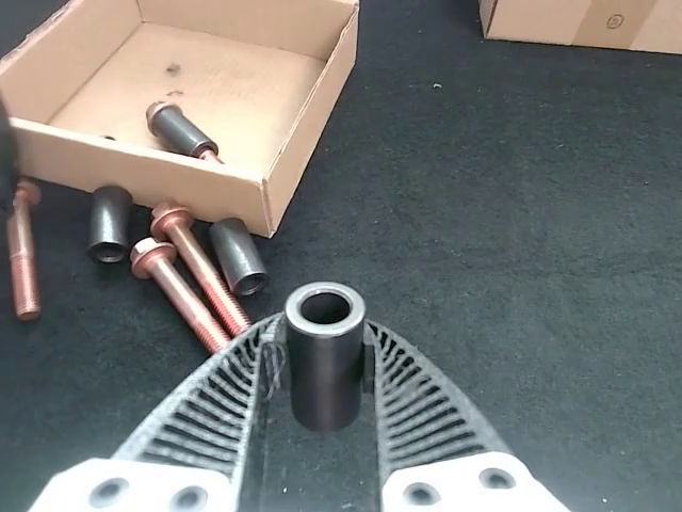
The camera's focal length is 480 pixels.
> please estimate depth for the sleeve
Roughly 116mm.
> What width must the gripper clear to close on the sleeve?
Roughly 19mm.
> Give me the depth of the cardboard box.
Roughly 219mm.
